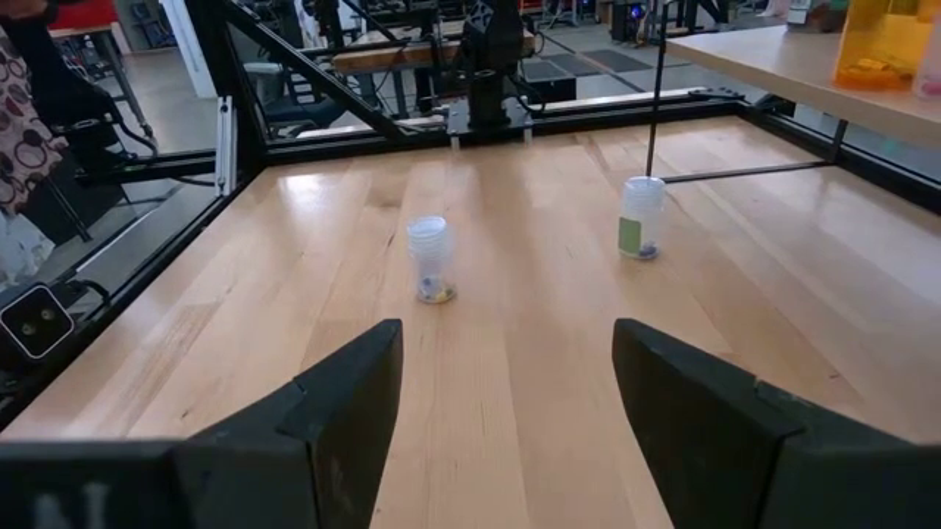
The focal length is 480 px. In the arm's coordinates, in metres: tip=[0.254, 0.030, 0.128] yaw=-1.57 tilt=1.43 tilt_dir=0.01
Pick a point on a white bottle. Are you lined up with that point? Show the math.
White bottle: at (644, 188)
Going straight down, the gripper lands: below the image
Error right in the image ≈ 0.121 m
Error up in the image ≈ 0.268 m
Image right, in the arm's axes = (cos(yaw), sin(yaw)) = (cos(-1.57), sin(-1.57)) = (0.001, -1.000)
Image up, in the arm's axes = (-sin(yaw), cos(yaw)) = (1.000, 0.001)
Move = error right × image right + error up × image up = 0.121 × (0.001, -1.000) + 0.268 × (1.000, 0.001) = (0.268, -0.121) m
Goal = tip + move = (0.254, 0.030) + (0.268, -0.121) = (0.522, -0.091) m
Length of the move = √(0.268² + (-0.121)²) = 0.294 m
Lined up (within 0.02 m)? 0.294 ≥ 0.02, so no
